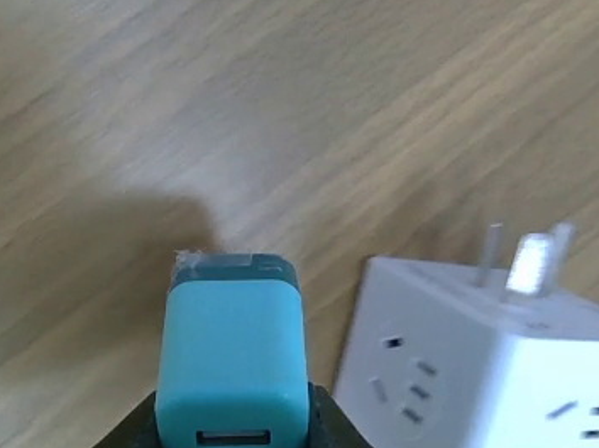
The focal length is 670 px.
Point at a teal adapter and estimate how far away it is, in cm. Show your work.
Location: (232, 398)
Edges: (156, 396), (308, 396)
Apparent span = 308 - 156 = 152 px
Real span ≈ 2.6 cm
Depth = focal length × real span / apparent span = 670 × 2.6 / 152 = 11.5 cm
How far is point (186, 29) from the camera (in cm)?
14.4
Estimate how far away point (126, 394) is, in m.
0.17
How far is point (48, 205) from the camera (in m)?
0.15
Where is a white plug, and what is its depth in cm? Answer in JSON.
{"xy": [506, 389], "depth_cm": 14.3}
